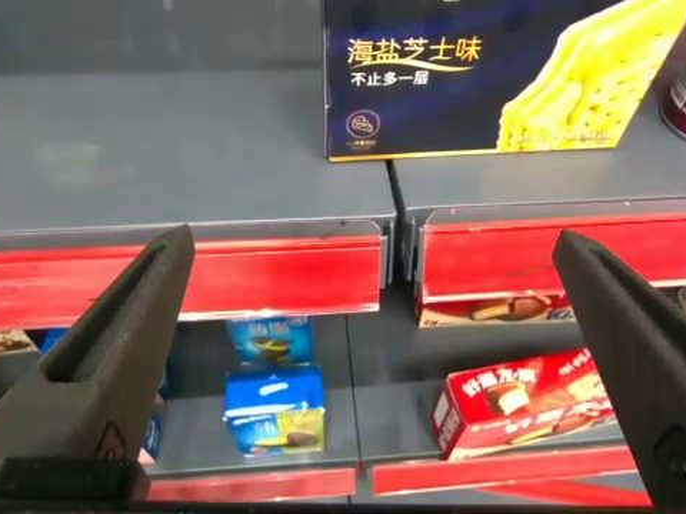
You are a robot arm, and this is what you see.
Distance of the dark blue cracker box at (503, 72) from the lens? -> 21.3 centimeters.
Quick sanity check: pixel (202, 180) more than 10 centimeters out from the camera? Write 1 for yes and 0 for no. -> 1
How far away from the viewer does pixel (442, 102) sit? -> 22.1 centimeters.
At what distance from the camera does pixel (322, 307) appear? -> 23.3 centimeters.
